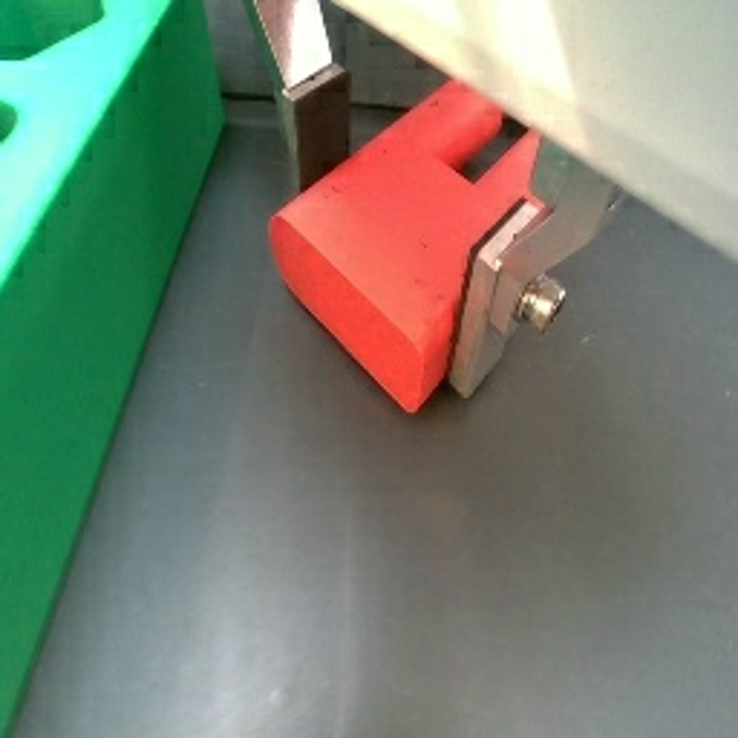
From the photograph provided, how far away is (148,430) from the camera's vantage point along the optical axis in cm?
12.9

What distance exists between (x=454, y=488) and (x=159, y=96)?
0.13 m

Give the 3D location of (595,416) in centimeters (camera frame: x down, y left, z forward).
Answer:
(1.0, -7.1, 13.6)

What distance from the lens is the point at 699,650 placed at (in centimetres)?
10.6

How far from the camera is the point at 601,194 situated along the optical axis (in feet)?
0.29

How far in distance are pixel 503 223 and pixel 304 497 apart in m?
0.07

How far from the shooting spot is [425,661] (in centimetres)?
10.3

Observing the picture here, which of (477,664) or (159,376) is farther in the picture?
(159,376)

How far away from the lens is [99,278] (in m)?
0.12

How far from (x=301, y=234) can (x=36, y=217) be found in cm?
6.7

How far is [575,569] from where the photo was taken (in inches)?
4.49

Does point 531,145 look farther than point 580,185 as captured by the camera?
Yes

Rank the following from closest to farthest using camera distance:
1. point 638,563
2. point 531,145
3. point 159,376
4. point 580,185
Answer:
point 580,185
point 638,563
point 159,376
point 531,145

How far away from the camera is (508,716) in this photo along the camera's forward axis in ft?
0.32

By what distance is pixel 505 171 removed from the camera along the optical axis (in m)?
0.15

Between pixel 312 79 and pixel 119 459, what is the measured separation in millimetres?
103

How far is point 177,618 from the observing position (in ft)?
0.35

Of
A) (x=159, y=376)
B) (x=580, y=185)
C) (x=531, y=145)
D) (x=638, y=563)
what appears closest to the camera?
(x=580, y=185)

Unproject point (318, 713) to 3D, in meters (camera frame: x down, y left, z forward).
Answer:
(0.056, 0.009, 0.098)

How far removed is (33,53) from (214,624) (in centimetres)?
17.1

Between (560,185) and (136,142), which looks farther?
(136,142)

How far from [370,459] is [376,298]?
0.111ft

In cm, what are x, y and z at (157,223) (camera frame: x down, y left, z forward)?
(-3.6, 6.6, 14.6)
